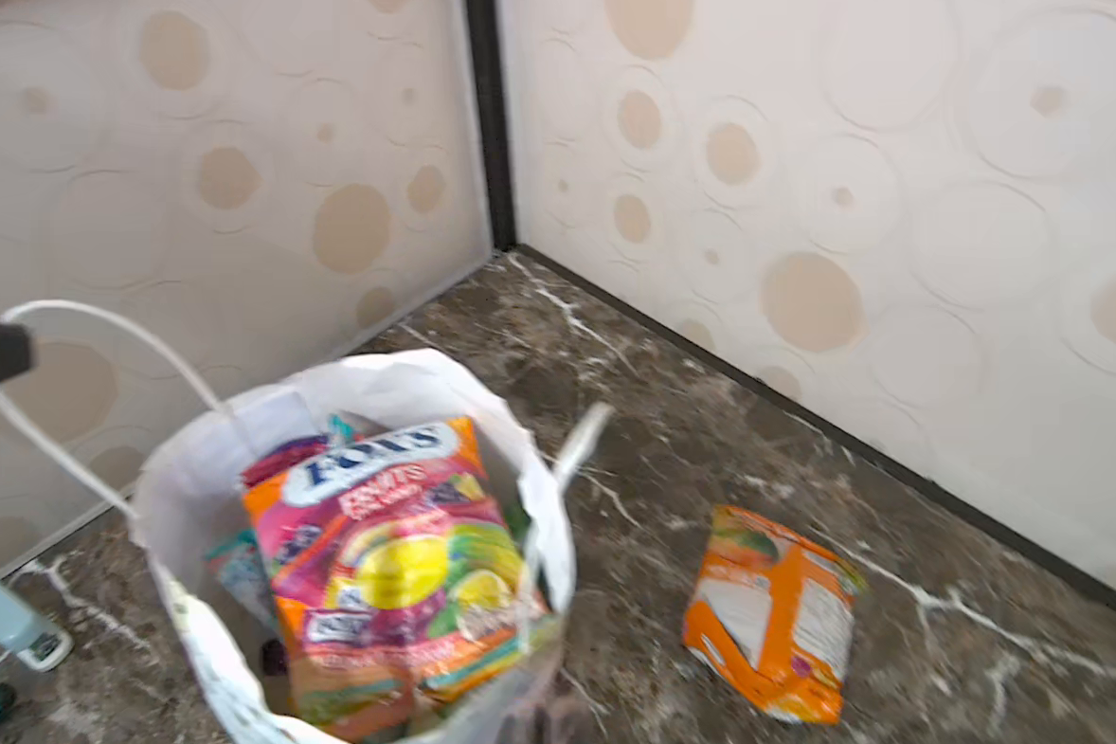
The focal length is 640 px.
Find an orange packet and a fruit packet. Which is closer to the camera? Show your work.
Orange packet: at (768, 617), depth ≈ 48.1 cm
Fruit packet: at (389, 554), depth ≈ 31.1 cm
Depths: 31.1 < 48.1
Closer: fruit packet
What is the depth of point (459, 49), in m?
0.753
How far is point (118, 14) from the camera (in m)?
0.509
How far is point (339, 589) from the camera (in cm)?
29.6
